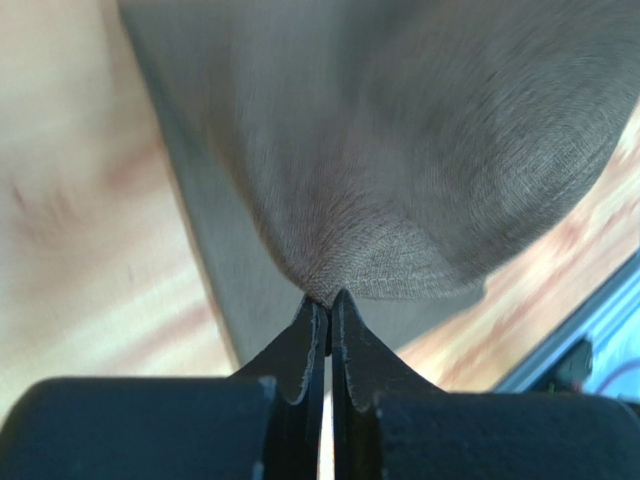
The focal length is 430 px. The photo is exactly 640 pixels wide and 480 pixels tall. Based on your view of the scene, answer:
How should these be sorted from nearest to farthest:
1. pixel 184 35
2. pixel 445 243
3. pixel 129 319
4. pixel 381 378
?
pixel 381 378
pixel 445 243
pixel 184 35
pixel 129 319

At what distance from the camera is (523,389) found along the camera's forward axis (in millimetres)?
484

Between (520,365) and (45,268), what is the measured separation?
47.1cm

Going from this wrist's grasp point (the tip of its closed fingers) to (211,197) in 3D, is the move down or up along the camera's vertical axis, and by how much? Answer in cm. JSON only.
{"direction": "up", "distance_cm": 4.4}

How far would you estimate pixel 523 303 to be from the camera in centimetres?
45.2

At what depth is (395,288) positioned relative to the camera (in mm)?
162

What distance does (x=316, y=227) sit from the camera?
5.58 inches

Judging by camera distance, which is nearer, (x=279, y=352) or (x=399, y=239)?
(x=279, y=352)

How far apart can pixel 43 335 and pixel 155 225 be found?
76 millimetres

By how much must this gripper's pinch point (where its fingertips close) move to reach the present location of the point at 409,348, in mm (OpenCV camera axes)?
(74, 73, 221)

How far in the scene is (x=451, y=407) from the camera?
0.103 ft

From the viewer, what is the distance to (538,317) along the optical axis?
1.561ft

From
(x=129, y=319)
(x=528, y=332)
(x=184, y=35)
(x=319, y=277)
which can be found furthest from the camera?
(x=528, y=332)

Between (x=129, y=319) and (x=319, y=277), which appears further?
(x=129, y=319)

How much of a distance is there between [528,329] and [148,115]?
43.7 centimetres

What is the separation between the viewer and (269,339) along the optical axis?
29.0 cm

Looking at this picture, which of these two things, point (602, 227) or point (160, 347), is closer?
point (160, 347)

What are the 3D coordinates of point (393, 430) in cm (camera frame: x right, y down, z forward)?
(0.5, 1.4, 3.1)

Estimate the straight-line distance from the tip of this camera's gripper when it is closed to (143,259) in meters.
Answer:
0.13

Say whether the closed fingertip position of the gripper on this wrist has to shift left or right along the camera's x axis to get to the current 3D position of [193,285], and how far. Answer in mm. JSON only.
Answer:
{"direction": "left", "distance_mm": 77}

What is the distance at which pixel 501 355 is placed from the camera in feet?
1.50

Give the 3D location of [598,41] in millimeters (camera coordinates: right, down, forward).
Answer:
(114, -82, 174)

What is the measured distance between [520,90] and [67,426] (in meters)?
0.19

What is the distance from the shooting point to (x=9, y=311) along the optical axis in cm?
20.7

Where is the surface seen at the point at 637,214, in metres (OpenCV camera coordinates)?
(0.409, -0.033, 0.541)

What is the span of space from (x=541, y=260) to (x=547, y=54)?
1.062 ft

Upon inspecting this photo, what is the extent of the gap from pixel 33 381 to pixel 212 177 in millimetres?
138
